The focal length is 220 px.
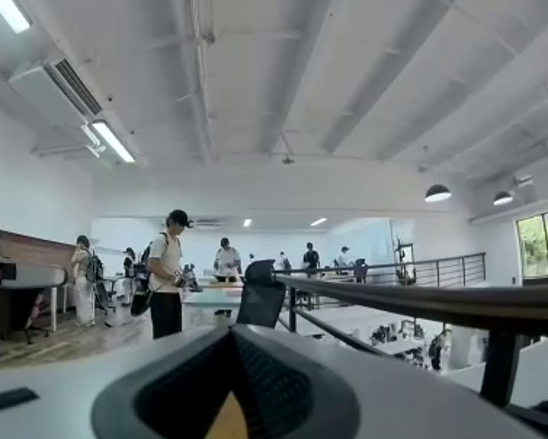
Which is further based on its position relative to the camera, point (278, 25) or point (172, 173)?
point (172, 173)

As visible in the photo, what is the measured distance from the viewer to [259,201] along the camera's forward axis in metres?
4.624

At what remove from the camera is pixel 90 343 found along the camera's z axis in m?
1.956

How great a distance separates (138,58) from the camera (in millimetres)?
1894

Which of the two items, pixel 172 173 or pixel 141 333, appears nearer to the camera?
pixel 141 333

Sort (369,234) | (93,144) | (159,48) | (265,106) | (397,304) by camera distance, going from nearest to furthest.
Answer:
(397,304)
(159,48)
(93,144)
(265,106)
(369,234)

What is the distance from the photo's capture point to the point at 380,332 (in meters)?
4.871

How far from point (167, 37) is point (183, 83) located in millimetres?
736

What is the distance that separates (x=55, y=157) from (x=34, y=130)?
697 millimetres

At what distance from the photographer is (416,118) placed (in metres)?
3.721

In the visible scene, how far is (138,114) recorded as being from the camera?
277.2 centimetres

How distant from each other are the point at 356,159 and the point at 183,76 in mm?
3940

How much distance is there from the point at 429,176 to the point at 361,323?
3.954 meters

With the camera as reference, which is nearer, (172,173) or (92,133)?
(92,133)

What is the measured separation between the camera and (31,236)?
2121 millimetres

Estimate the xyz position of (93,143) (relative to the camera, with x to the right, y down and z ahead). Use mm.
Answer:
(-2442, -1070, 2280)

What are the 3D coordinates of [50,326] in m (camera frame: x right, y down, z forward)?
(-3.034, 1.567, 1.905)

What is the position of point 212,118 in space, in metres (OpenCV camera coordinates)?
(-0.934, -1.624, 3.193)

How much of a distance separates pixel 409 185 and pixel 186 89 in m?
5.258

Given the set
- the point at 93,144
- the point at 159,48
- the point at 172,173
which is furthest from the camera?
the point at 172,173

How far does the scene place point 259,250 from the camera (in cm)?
481.0

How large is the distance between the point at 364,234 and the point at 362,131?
2373 millimetres

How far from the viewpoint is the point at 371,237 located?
5.224m
